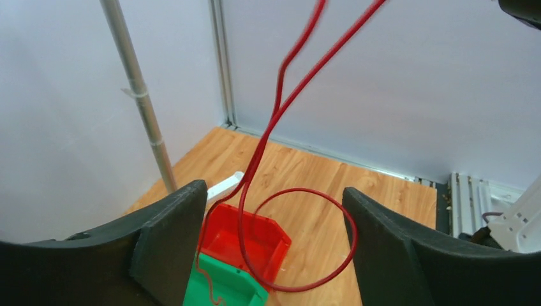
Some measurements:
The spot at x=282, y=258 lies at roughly 56.0 cm from the camera.
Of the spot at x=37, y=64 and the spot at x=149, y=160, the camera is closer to the spot at x=37, y=64.
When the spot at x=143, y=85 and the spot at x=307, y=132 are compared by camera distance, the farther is the spot at x=307, y=132.
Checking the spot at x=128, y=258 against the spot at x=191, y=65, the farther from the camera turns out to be the spot at x=191, y=65.
